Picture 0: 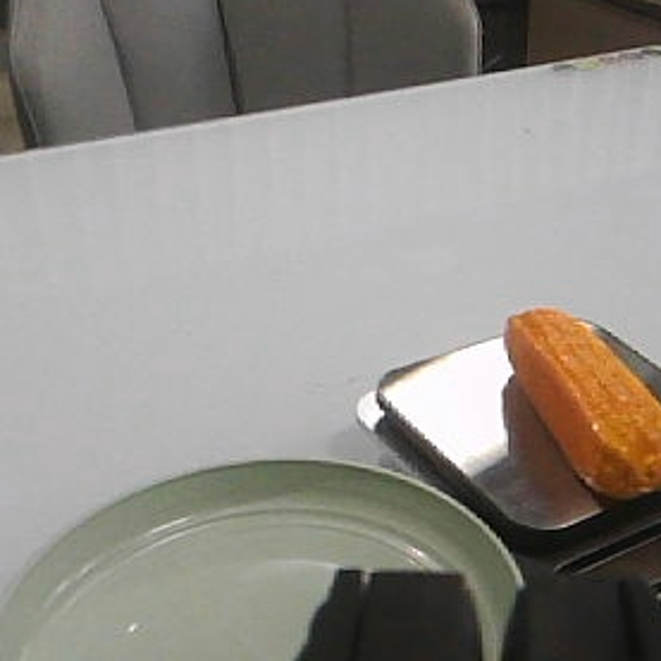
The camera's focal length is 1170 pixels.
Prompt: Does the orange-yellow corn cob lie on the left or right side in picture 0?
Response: right

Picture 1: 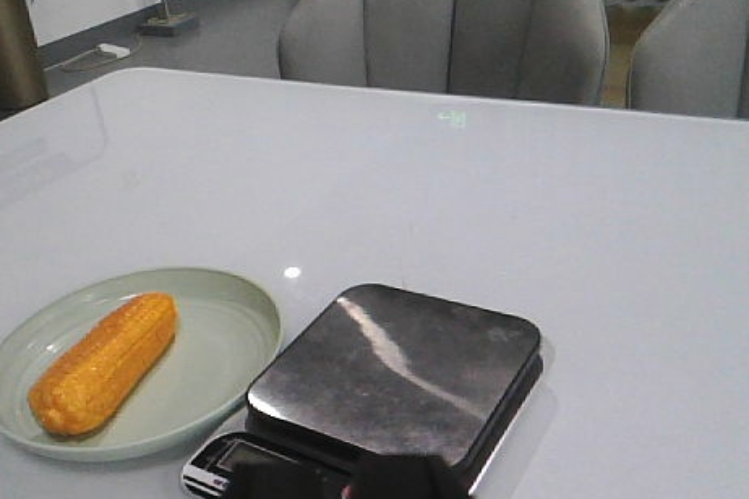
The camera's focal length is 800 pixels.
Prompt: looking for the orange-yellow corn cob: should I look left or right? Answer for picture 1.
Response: left

